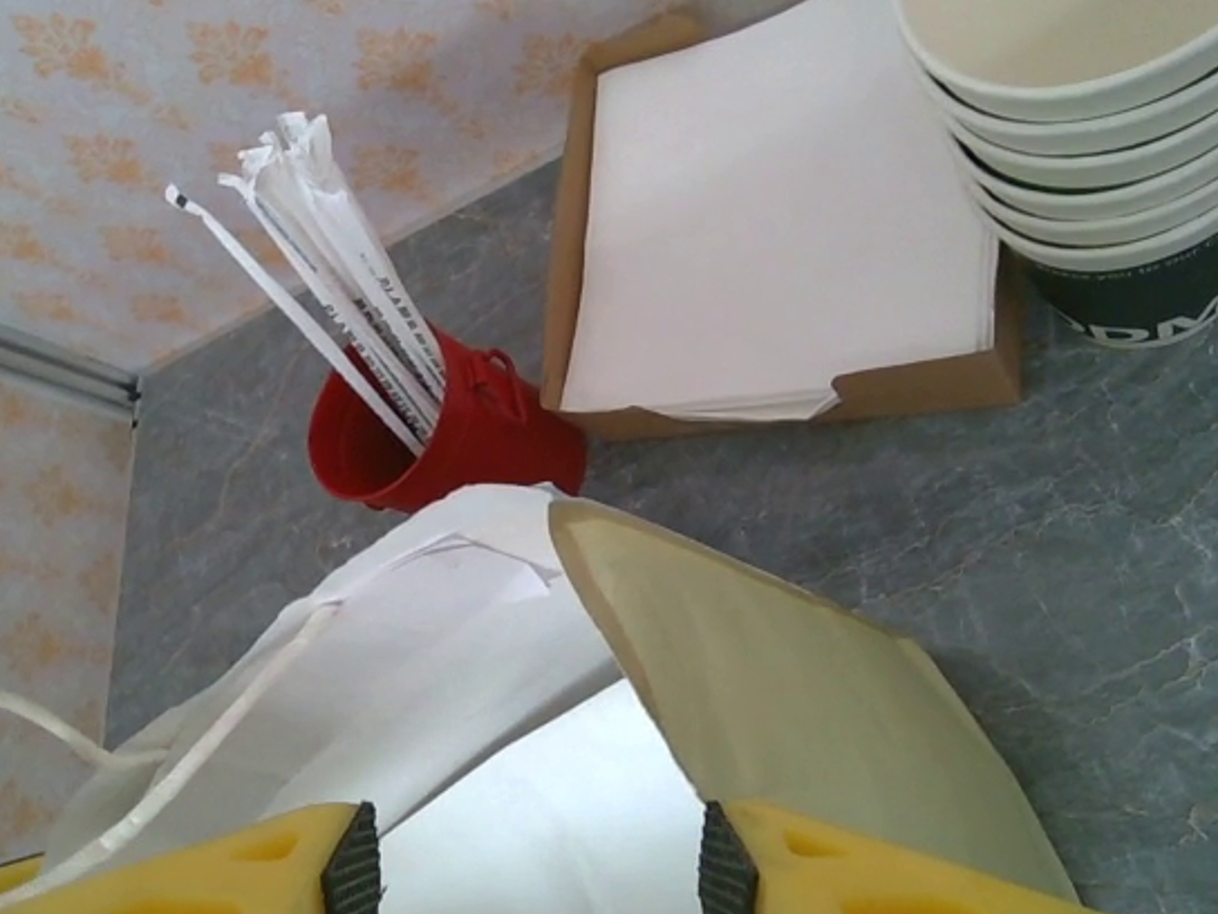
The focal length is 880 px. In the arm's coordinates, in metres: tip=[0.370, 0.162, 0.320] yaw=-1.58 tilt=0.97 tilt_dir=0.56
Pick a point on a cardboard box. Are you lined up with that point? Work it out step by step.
Cardboard box: at (977, 381)
Spot straight below the gripper: (1030, 808)
Gap right in the image ~ 0.007 m, ignoring height (the point only appears left of the landing spot because of the viewpoint)
Gap up in the image ~ 0.158 m
Image right, in the arm's axes = (cos(yaw), sin(yaw)) = (cos(-1.58), sin(-1.58)) = (-0.009, -1.000)
Image up, in the arm's axes = (-sin(yaw), cos(yaw)) = (1.000, -0.009)
Move = gap right * image right + gap up * image up = 0.007 * (-0.009, -1.000) + 0.158 * (1.000, -0.009) = (0.158, -0.008) m
Goal = tip + move = (0.370, 0.162) + (0.158, -0.008) = (0.528, 0.154) m
Length of the move = sqrt(0.158**2 + (-0.008)**2) = 0.158 m
Lined up (within 0.02 m)? 0.158 >= 0.02, so no
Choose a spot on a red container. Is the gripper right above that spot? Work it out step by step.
Red container: at (493, 437)
Spot straight below the gripper: (1030, 808)
Gap right in the image ~ -0.202 m
Gap up in the image ~ 0.172 m
Image right, in the arm's axes = (cos(yaw), sin(yaw)) = (cos(-1.58), sin(-1.58)) = (-0.009, -1.000)
Image up, in the arm's axes = (-sin(yaw), cos(yaw)) = (1.000, -0.009)
Move = gap right * image right + gap up * image up = -0.202 * (-0.009, -1.000) + 0.172 * (1.000, -0.009) = (0.174, 0.200) m
Goal = tip + move = (0.370, 0.162) + (0.174, 0.200) = (0.544, 0.362) m
Length of the move = sqrt(0.174**2 + 0.200**2) = 0.265 m
Lined up (within 0.02 m)? 0.265 >= 0.02, so no
